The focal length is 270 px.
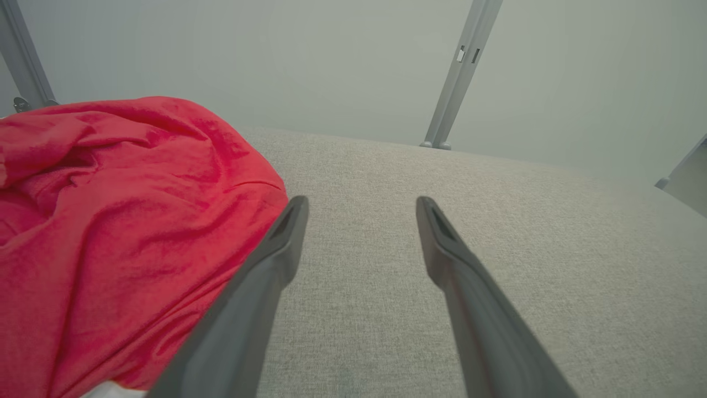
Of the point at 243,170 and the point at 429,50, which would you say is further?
the point at 429,50

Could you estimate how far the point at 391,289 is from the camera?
8.41 inches

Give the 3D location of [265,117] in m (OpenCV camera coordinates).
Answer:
(-0.227, -0.195, 0.709)

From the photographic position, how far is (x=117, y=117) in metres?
0.212

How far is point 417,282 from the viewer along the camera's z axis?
0.731 feet

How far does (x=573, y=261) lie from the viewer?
0.272 metres

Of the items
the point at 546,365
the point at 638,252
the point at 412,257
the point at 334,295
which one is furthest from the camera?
the point at 638,252

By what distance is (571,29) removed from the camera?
0.634 m

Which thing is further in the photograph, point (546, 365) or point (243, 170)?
point (243, 170)

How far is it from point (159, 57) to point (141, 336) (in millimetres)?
687

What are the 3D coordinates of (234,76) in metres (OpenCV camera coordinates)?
(-0.282, -0.277, 0.641)

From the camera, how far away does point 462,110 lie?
74.7 centimetres

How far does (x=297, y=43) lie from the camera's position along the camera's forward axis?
612 millimetres

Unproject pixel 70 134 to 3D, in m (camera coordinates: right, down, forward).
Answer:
(-0.184, -0.037, 0.167)

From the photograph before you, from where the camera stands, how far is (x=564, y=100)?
0.745 meters

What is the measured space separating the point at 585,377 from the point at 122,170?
1.154ft

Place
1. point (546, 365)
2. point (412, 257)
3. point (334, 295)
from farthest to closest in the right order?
1. point (412, 257)
2. point (334, 295)
3. point (546, 365)

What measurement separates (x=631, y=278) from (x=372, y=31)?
0.624 metres

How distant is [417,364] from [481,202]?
0.216 m

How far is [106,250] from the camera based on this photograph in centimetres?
13.9

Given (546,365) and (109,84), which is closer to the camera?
(546,365)

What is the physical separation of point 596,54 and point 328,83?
707 mm

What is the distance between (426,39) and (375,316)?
25.38 inches
